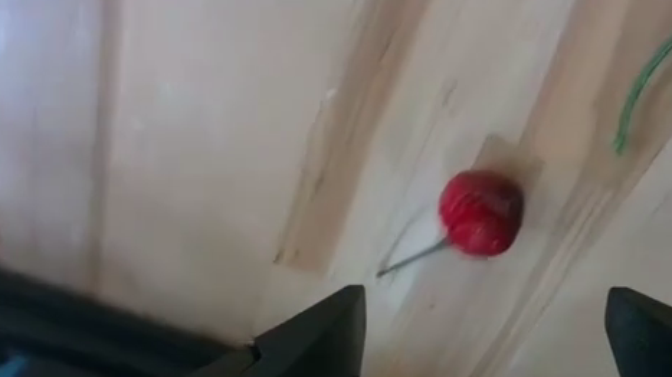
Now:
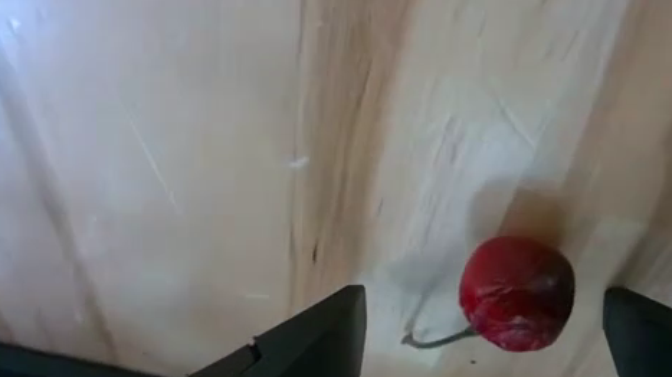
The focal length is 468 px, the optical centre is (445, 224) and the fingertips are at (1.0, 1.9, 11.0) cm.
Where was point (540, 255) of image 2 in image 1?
[501, 183]
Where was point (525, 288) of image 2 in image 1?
[488, 205]
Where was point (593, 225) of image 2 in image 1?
[540, 169]
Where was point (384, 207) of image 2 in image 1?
[386, 141]
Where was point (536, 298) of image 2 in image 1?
[496, 210]
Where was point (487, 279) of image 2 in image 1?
[460, 193]
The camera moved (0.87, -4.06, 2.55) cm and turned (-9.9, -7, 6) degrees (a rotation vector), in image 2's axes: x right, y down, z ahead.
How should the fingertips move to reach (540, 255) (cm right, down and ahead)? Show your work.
In image 1: (501, 183)
Lens distortion: small
With the camera's turn undone = (501, 183) rotated by (9.9, 7, -6) degrees = (554, 88)
Shift in y = 88 - 255 = -167 px
Pixels from centre = 88 - 224 = -136 px
Depth = (focal length * move down - pixels from centre * move ahead) / shift = (468 * (-4.06) - (-136) * 2.55) / (-167) = (-1900.08 - (-346.8)) / (-167) = -1553.28 / (-167) = 9.3 cm
Right of the camera = (x - centre x) * depth / focal length = (540 - 445) * 9.3 / 468 = 1.9 cm
Down from the camera = (y - centre y) * depth / focal length = (255 - 224) * 9.3 / 468 = 0.6 cm
Offset = (right, down, depth) - fingertips = (1.9, 0.6, 9.3) - (1.0, 1.9, 11.0) = (0.9, -1.3, -1.7) cm
Is that point where the fingertips would close? maybe
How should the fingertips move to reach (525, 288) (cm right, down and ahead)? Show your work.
In image 1: (488, 205)
Lens distortion: small
With the camera's turn undone = (488, 205) rotated by (9.9, 7, -6) degrees = (542, 114)
Shift in y = 114 - 288 = -174 px
Pixels from centre = 114 - 224 = -110 px
Depth = (focal length * move down - pixels from centre * move ahead) / shift = (468 * (-4.06) - (-110) * 2.55) / (-174) = (-1900.08 - (-280.5)) / (-174) = -1619.58 / (-174) = 9.3 cm
Right of the camera = (x - centre x) * depth / focal length = (525 - 445) * 9.3 / 468 = 1.6 cm
Down from the camera = (y - centre y) * depth / focal length = (288 - 224) * 9.3 / 468 = 1.3 cm
Offset = (right, down, depth) - fingertips = (1.6, 1.3, 9.3) - (1.0, 1.9, 11.0) = (0.6, -0.6, -1.7) cm
Is that point where the fingertips would close? maybe
